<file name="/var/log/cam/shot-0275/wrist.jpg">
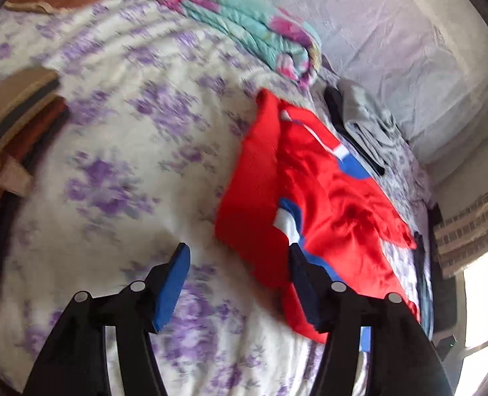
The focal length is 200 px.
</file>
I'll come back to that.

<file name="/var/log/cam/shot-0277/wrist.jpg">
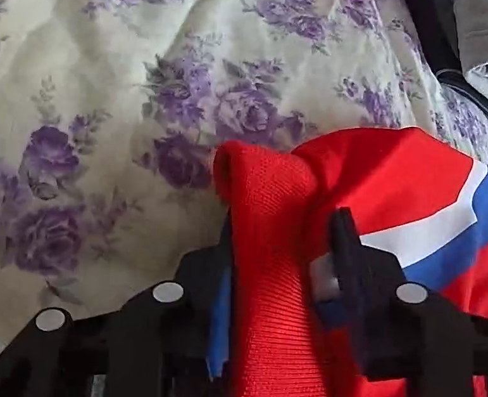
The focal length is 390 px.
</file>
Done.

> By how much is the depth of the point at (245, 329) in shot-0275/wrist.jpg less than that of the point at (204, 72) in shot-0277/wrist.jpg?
1.2 inches.
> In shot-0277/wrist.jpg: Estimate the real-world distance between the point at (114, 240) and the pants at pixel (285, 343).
2.1 inches.
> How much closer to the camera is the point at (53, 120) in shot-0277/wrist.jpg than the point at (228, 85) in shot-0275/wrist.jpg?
5.1 inches.
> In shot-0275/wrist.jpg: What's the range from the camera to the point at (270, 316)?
4.9 inches.
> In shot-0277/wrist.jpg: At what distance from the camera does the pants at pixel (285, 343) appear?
4.0 inches.
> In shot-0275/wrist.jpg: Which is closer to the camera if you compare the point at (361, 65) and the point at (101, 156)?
The point at (101, 156).
